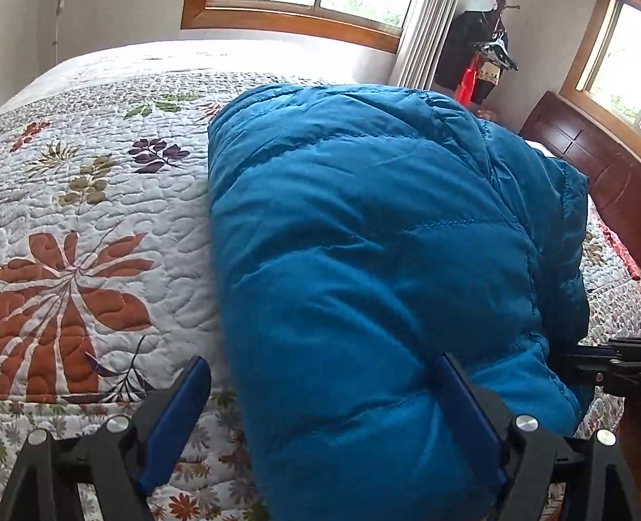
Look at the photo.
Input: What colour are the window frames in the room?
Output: The window frames are brown.
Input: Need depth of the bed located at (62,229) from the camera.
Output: 199 millimeters
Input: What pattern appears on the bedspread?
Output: The bedspread has a pattern of leaves and flowers.
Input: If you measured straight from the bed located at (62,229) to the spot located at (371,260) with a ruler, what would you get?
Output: 249 millimeters
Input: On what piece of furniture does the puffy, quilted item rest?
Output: On the bed.
